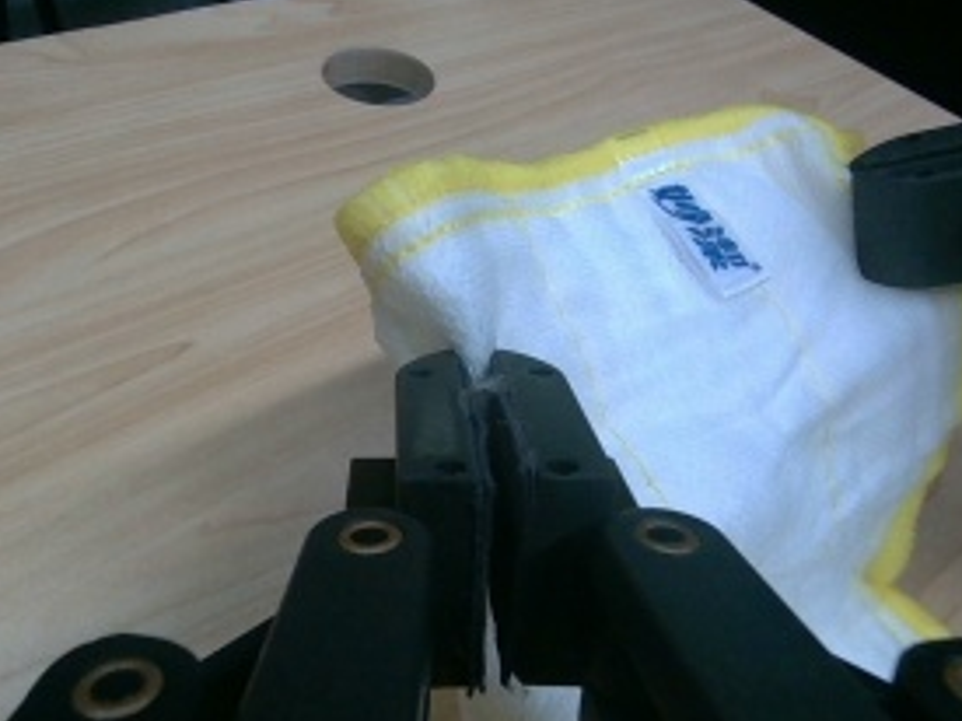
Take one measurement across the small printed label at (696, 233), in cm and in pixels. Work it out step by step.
Real size ≈ 2.3 cm
Endpoints: (658, 190), (745, 290)
Apparent size = √((745 - 658)² + (290 - 190)²) = 133 px
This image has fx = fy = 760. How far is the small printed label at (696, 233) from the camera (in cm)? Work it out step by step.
Distance = focal length · real size / apparent size = 760 · 2.3 / 133 = 13.1 cm
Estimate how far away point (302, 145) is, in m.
0.294
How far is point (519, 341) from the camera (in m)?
0.109
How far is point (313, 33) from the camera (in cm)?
35.1
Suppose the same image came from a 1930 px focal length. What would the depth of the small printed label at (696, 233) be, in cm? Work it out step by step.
Distance = focal length · real size / apparent size = 1930 · 2.3 / 133 = 33.4 cm
